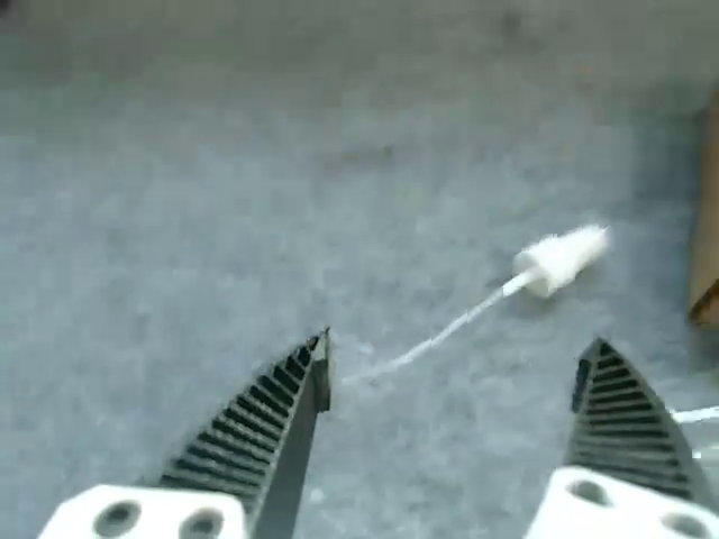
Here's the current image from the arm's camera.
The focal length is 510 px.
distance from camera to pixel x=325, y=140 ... 31.3 cm
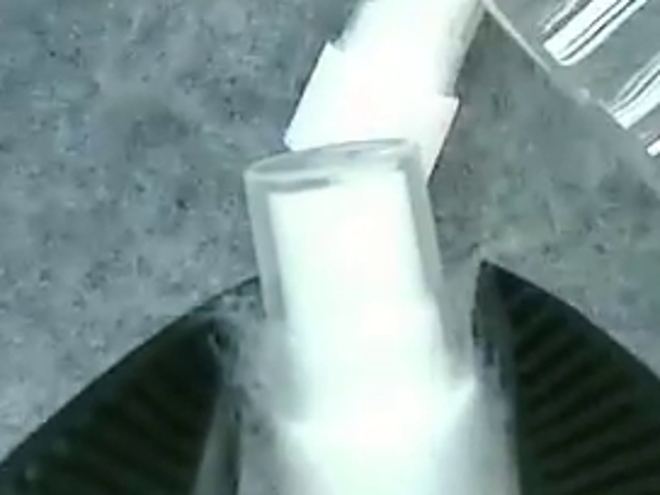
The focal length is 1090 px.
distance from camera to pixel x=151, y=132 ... 18.1 cm
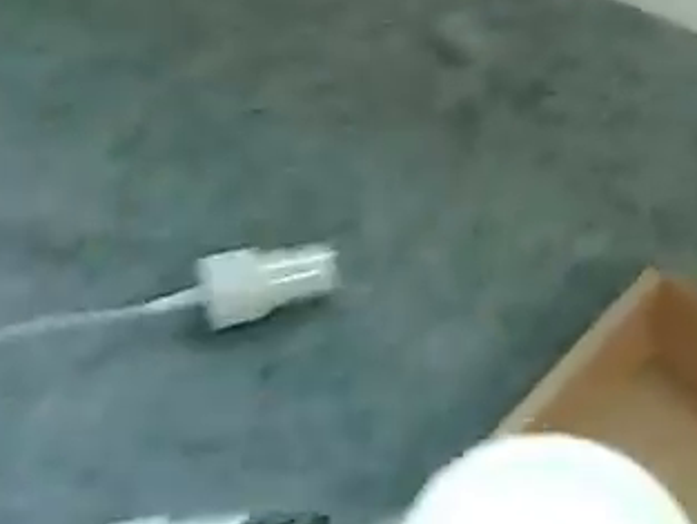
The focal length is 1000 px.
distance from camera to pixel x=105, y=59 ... 40.2 cm
